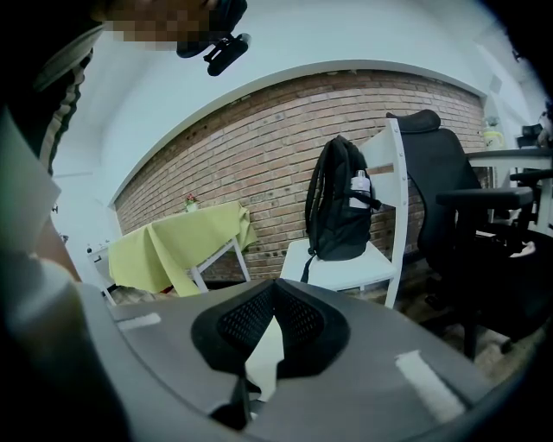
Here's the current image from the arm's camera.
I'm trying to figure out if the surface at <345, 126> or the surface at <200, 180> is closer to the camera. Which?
The surface at <345, 126>.

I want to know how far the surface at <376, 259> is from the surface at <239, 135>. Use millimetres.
998 millimetres.

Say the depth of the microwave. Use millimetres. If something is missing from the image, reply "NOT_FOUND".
NOT_FOUND

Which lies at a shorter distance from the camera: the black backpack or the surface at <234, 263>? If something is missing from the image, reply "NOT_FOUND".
The black backpack.

